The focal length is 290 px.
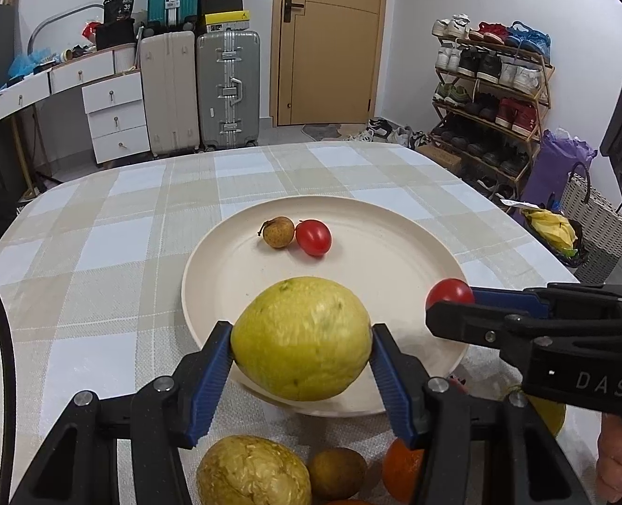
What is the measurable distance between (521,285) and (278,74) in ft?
9.703

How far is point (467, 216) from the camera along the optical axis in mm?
363

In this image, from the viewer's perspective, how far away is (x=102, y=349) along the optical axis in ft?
0.567

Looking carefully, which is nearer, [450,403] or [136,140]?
[450,403]

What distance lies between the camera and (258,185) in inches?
15.05

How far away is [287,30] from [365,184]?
9.170 feet

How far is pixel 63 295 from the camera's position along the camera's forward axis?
203 millimetres

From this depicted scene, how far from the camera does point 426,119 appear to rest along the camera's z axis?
256.3cm

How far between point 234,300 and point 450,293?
159 mm

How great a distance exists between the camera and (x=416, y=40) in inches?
88.94

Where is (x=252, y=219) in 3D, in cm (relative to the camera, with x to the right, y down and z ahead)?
(-5.7, -3.3, 28.0)

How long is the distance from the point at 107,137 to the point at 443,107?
246.3 centimetres

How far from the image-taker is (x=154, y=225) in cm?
30.2

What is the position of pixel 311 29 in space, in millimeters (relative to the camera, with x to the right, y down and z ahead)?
(23, -2282, 2289)

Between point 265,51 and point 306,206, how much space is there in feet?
9.158

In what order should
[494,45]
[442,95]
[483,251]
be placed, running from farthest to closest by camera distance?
[442,95], [494,45], [483,251]

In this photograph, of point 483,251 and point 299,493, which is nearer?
point 299,493

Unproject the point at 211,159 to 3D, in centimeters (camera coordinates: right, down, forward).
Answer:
(-16.9, -16.0, 45.4)

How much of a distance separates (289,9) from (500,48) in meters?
1.995

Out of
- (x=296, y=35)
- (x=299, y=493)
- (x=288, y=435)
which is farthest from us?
(x=296, y=35)

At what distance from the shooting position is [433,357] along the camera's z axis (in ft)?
0.603

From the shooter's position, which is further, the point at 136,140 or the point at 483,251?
the point at 136,140

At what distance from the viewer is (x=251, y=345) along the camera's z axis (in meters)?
0.099
